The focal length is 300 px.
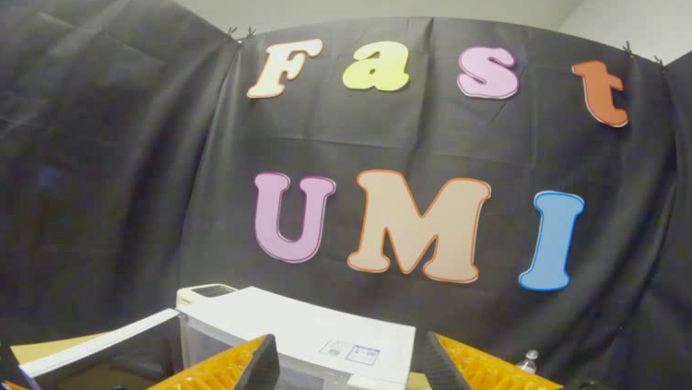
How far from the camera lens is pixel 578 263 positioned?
0.600m

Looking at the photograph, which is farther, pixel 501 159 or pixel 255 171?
pixel 255 171

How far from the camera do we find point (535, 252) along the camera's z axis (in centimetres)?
64.9

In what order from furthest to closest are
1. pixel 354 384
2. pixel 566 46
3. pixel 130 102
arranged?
1. pixel 130 102
2. pixel 566 46
3. pixel 354 384

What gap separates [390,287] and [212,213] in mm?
675

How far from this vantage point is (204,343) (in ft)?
1.476

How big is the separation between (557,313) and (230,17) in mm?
2125

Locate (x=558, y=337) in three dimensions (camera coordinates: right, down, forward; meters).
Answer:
(0.603, 0.446, 0.583)

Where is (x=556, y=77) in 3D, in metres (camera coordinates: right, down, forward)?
(0.630, -0.419, 0.669)

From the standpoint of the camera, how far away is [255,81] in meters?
1.020

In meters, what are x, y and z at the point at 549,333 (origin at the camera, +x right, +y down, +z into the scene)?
(0.570, 0.427, 0.597)

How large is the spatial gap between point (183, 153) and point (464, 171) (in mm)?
1007

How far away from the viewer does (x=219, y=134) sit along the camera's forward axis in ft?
3.420

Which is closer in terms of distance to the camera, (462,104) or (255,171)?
(462,104)

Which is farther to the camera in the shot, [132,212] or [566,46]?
[132,212]

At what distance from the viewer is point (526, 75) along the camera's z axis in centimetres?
70.5

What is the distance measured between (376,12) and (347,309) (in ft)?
5.097

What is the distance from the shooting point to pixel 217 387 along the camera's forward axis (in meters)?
0.081

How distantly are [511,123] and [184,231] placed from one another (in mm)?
1195

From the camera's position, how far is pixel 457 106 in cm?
77.1

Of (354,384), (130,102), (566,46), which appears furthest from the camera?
(130,102)

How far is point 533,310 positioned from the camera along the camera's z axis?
0.629 meters

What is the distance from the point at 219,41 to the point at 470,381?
1.555m
